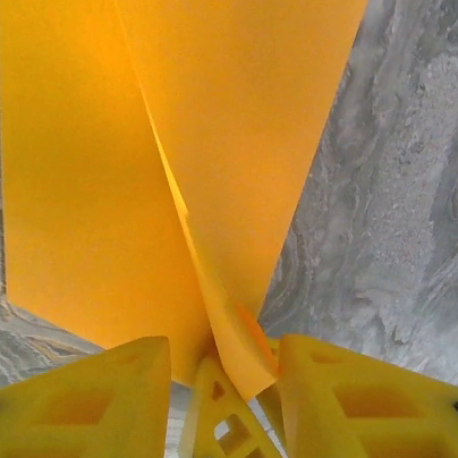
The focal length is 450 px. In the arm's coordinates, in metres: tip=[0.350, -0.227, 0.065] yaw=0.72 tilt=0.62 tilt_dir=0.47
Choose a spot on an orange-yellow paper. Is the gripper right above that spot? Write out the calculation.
Orange-yellow paper: at (174, 50)
Where the gripper would land: (129, 241)
Gap right in the image: about 0.017 m
Gap up in the image: about 0.050 m
Image right, in the arm's axes = (cos(yaw), sin(yaw)) = (cos(0.72), sin(0.72)) = (0.752, 0.659)
Image up, in the arm's axes = (-sin(yaw), cos(yaw)) = (-0.659, 0.752)
Move = gap right * image right + gap up * image up = 0.017 * (0.752, 0.659) + 0.050 * (-0.659, 0.752) = (-0.020, 0.049) m
Target = tip + move = (0.350, -0.227) + (-0.020, 0.049) = (0.330, -0.178) m
Distance to move = sqrt((-0.020)^2 + 0.049^2) = 0.053 m
Lined up (within 0.02 m)? 0.053 >= 0.02, so no
